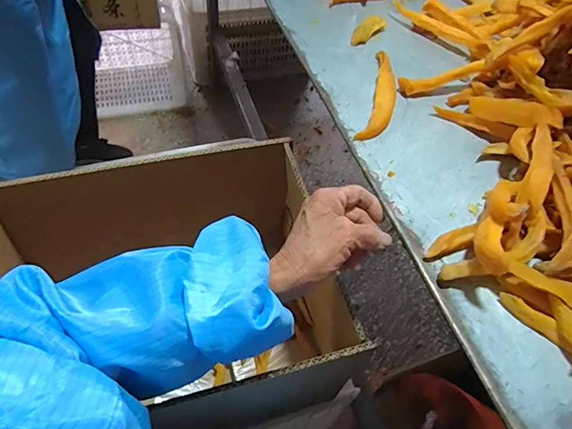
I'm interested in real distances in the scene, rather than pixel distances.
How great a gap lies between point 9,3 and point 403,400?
92.5 cm

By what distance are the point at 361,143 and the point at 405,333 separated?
794 mm

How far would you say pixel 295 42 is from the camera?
0.566m

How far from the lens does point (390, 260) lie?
1.231m

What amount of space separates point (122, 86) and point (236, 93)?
0.579 meters

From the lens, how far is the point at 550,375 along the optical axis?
0.316m

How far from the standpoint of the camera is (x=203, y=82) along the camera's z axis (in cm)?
160.9

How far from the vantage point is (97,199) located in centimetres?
54.7

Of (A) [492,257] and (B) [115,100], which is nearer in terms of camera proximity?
(A) [492,257]

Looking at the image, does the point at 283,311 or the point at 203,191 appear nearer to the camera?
the point at 283,311

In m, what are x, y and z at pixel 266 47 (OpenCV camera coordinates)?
(-0.074, -0.633, 1.609)

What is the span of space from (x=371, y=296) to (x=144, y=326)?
3.097 feet

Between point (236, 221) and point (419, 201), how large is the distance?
0.595ft

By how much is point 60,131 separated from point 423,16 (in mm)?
763

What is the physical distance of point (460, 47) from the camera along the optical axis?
0.580 metres

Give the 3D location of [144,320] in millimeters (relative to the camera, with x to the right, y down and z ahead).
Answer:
(-102, 77, 306)

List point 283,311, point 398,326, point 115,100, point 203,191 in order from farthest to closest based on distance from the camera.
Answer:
point 115,100 → point 398,326 → point 203,191 → point 283,311

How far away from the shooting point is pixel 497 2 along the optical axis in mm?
520

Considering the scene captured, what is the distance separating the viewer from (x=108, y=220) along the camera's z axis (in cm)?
56.0

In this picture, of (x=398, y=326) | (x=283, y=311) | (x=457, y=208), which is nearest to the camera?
(x=283, y=311)

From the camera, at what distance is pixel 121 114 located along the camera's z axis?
1.500 meters

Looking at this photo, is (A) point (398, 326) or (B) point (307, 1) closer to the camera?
(B) point (307, 1)

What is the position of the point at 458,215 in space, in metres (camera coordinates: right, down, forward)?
(0.164, 0.001, 0.404)
